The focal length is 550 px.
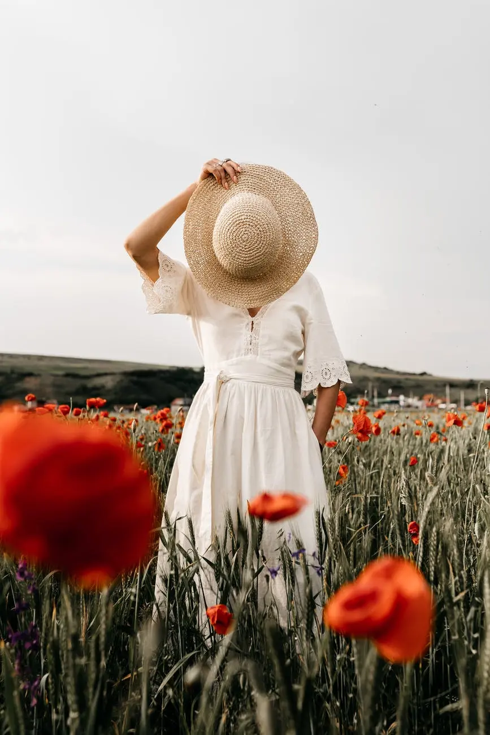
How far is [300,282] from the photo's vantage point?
85.3 inches

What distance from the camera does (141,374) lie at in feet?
43.7

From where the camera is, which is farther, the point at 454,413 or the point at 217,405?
the point at 454,413

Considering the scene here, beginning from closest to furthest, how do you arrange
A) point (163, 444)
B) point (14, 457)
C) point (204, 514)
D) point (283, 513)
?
point (14, 457) → point (283, 513) → point (204, 514) → point (163, 444)

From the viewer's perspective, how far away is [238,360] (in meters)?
2.03

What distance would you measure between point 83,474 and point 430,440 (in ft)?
10.6

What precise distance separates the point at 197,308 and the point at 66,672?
1786mm

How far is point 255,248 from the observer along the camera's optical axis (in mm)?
1896

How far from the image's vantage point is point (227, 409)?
1979 millimetres

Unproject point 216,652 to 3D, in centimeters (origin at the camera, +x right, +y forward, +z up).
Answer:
(-5, 93, -48)

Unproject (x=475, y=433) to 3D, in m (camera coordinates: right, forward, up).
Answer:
(1.75, 4.20, -0.51)

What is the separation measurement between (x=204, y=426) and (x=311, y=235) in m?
0.81

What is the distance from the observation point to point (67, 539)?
34cm

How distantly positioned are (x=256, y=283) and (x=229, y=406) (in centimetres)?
46

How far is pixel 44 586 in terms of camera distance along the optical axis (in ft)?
3.57

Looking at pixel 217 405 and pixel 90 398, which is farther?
pixel 90 398

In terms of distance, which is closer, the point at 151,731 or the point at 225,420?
the point at 151,731

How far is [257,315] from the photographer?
2062 mm

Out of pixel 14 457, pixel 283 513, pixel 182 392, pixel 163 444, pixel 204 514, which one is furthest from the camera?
pixel 182 392

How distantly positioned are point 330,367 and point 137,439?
1337 millimetres

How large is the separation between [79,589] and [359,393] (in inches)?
190

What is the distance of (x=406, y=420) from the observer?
196 inches

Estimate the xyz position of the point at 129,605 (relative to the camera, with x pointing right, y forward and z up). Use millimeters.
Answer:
(-255, 1217, -525)
